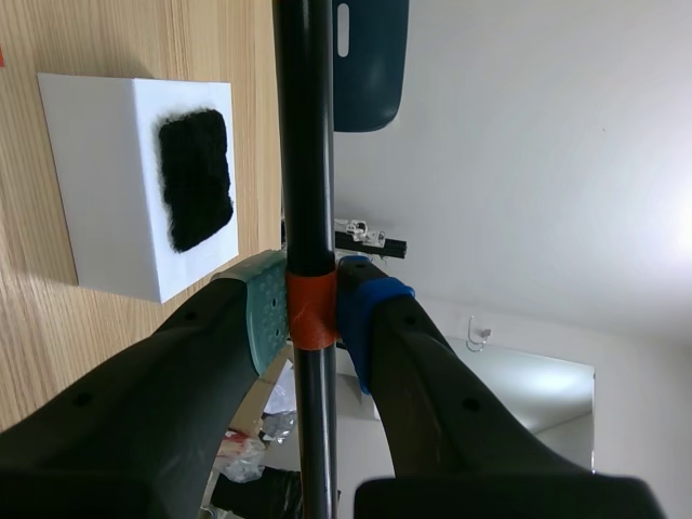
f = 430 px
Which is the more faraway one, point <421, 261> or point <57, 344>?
point <421, 261>
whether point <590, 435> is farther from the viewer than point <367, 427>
no
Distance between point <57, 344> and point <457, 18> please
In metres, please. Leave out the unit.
1.20
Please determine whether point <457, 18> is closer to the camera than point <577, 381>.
yes
